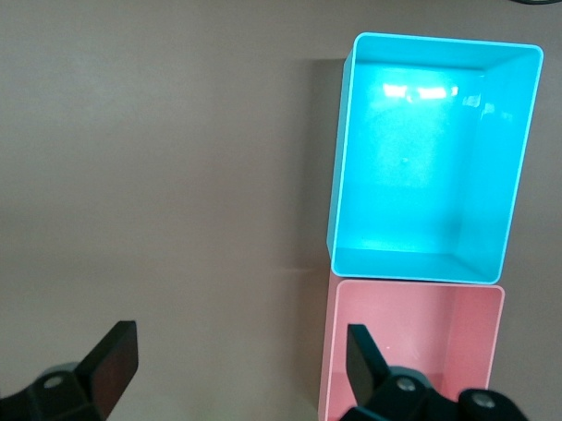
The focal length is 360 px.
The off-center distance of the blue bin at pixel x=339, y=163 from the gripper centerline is 112 millimeters to the right.
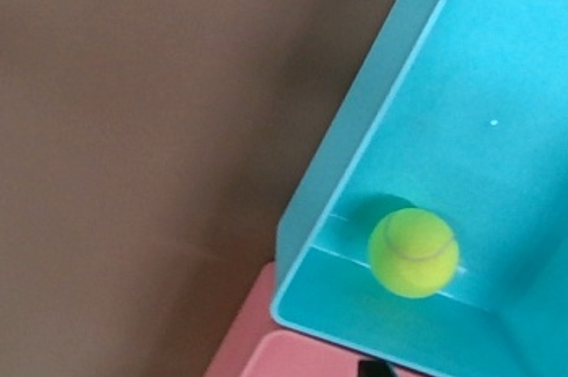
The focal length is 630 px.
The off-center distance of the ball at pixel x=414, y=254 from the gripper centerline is 154 millimeters to the right.
